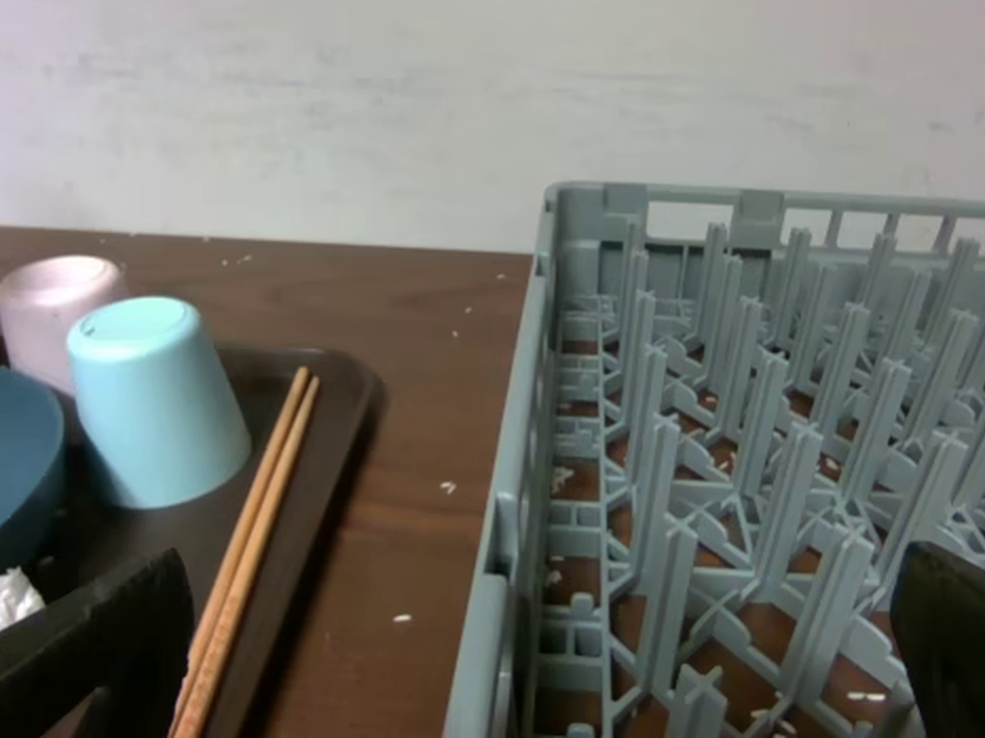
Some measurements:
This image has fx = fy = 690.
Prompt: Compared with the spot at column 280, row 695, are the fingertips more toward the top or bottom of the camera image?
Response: top

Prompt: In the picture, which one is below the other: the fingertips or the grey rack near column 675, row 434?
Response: the fingertips

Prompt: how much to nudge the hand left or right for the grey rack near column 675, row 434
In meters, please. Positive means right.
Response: 0.047

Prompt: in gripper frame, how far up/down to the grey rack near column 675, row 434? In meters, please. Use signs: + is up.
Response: -0.062

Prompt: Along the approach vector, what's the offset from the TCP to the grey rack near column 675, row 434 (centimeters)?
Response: 14.8

